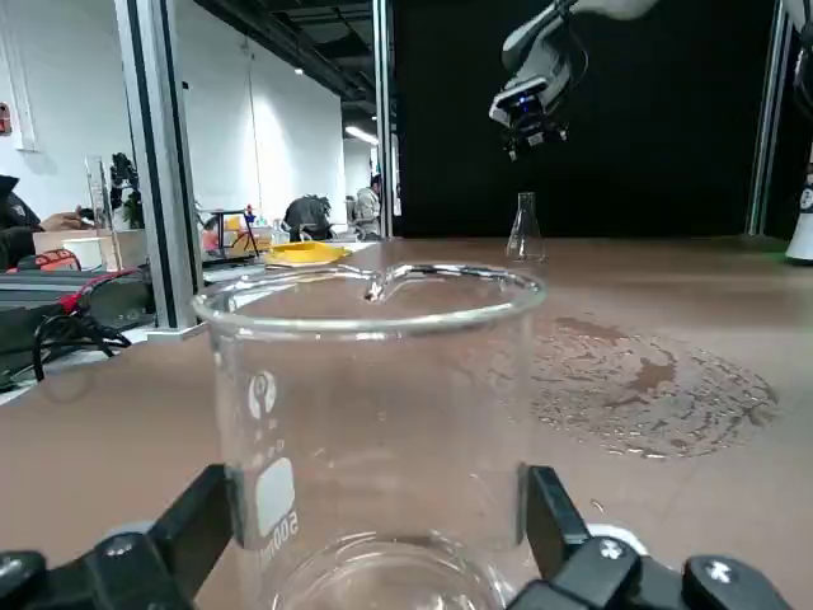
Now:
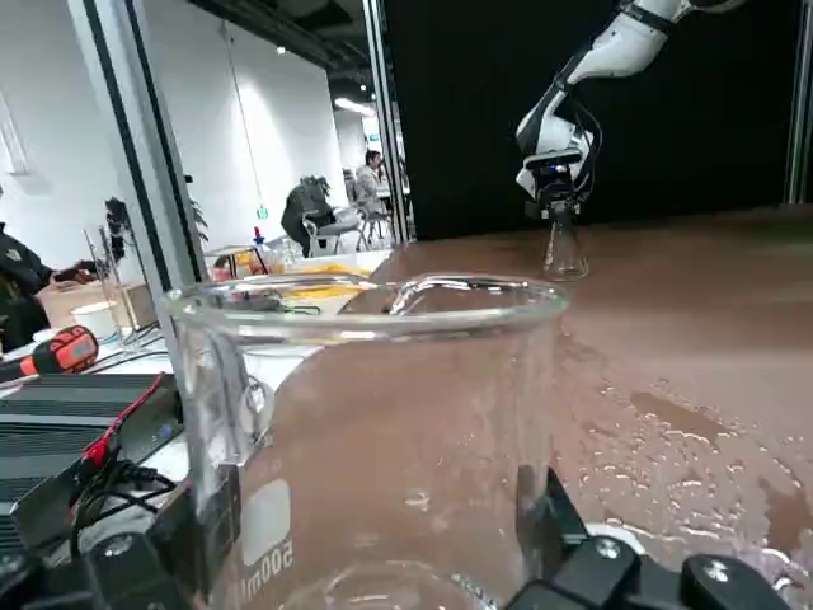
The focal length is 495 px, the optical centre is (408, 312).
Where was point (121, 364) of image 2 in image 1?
hidden
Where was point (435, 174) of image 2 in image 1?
[424, 177]
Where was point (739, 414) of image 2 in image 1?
[644, 331]
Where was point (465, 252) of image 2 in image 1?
[444, 246]
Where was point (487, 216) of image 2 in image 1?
[469, 221]
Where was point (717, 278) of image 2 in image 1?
[663, 268]
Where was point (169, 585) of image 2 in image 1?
on the gripper
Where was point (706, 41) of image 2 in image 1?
[682, 79]
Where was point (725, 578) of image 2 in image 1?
on the gripper
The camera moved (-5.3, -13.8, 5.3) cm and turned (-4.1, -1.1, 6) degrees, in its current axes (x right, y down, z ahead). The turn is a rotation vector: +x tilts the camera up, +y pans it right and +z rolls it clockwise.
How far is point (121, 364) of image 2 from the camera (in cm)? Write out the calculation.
In image 1: hidden, so can't triangulate
Estimated depth ≈ 83.8 cm
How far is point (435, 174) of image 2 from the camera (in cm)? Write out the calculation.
In image 1: (424, 177)
Lens distortion: small
Without the rotation = (424, 177) rotated by (4.1, 1.1, -6) degrees = (418, 137)
Parallax in y = 137 − 174 = -37 px
Pixels from centre = 137 − 312 = -175 px
Depth = (focal length × move down − pixels from centre × move ahead) ÷ parallax = (495 × (-13.8) − (-175) × 5.3) ÷ (-37) = (-6831 − (-927.5)) ÷ (-37) = -5903.5 ÷ (-37) = 159.6 cm
